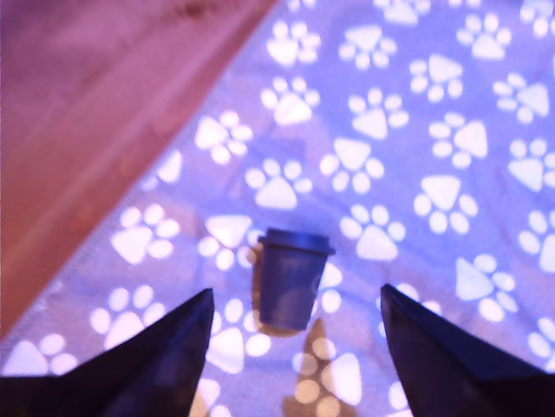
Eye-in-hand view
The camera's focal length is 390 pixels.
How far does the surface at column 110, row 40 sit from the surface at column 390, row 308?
23.2 cm.
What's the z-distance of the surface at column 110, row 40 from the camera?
24.4 cm.
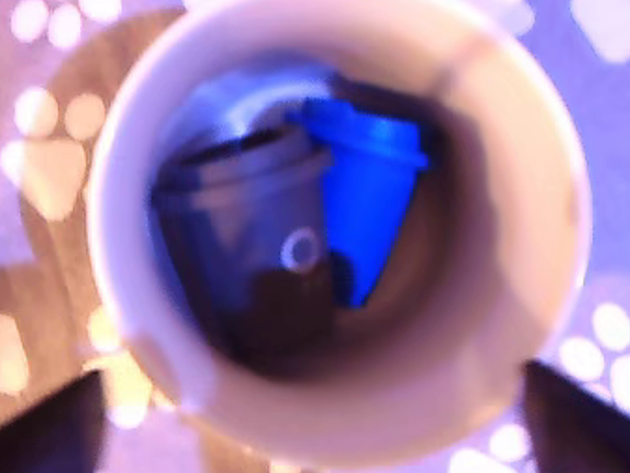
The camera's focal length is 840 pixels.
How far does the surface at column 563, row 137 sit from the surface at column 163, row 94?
6.6 cm.
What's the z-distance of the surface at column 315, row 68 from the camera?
18.3 cm.
